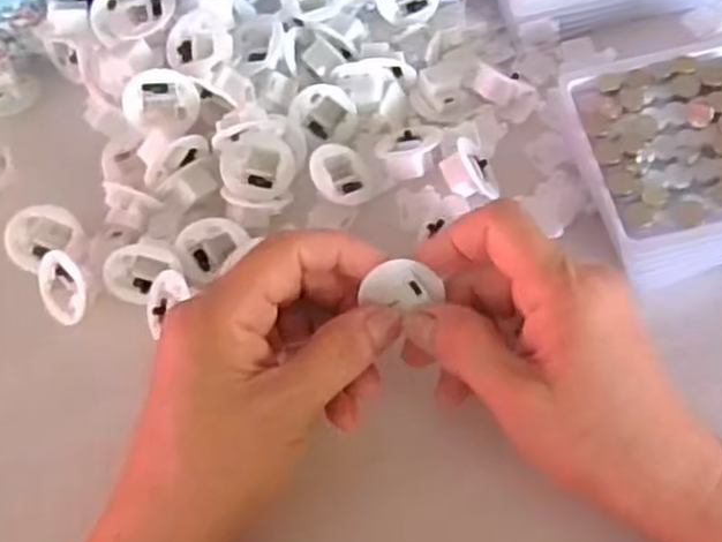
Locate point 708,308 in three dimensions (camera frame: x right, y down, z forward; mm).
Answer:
(155, 16, 331)

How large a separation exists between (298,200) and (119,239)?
0.276ft

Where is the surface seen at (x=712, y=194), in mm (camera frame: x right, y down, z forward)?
(149, -33, 312)

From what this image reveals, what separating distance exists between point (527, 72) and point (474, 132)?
0.052m

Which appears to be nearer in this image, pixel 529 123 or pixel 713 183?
pixel 713 183

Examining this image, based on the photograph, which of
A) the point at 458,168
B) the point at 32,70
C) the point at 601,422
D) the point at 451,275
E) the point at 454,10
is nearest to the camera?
the point at 601,422

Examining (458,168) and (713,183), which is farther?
(458,168)

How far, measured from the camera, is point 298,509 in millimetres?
325

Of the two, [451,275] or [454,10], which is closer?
[451,275]

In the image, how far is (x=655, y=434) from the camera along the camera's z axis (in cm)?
25.7

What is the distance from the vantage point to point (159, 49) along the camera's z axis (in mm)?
391

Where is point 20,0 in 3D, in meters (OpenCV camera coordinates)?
(-0.169, -0.139, 0.412)

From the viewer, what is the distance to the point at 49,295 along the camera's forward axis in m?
0.378

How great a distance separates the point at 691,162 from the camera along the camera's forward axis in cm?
32.0

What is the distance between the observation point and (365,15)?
1.329ft

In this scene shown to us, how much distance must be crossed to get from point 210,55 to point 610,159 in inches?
7.59

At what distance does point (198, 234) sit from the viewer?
0.363m

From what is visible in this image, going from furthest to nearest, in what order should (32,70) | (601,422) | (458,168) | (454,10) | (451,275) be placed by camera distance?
(32,70) > (454,10) > (458,168) > (451,275) > (601,422)

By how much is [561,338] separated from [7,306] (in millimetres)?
263

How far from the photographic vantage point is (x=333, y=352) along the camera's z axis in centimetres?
28.4

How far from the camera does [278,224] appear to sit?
1.243 feet

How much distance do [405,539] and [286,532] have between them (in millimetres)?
48

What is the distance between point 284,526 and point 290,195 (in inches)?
5.79
